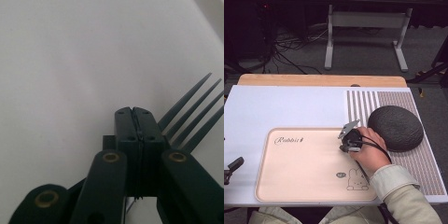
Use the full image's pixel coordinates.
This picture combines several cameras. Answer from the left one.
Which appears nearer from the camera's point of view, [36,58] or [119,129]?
[119,129]

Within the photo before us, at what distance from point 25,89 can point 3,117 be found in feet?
0.07

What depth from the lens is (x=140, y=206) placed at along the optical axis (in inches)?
3.58

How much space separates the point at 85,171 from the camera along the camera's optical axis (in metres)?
0.11

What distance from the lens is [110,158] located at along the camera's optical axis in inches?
2.81

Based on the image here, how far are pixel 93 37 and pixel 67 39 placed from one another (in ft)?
0.05

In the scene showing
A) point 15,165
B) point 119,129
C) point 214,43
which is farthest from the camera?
point 214,43

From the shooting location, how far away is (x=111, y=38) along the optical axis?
128 millimetres

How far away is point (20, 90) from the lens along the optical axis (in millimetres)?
116

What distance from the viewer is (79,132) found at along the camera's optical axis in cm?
11.3

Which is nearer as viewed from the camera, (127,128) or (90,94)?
(127,128)

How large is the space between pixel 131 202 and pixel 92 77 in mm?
71

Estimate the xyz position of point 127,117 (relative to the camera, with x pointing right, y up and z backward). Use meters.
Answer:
(0.007, -0.002, -0.093)

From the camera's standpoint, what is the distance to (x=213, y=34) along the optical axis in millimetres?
131

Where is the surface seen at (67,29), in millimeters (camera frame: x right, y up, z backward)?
(-28, 52, -128)

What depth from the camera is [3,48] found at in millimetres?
122

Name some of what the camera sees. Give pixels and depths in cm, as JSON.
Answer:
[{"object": "dark fork", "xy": [200, 117], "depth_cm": 11.9}]

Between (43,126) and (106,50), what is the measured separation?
0.193ft
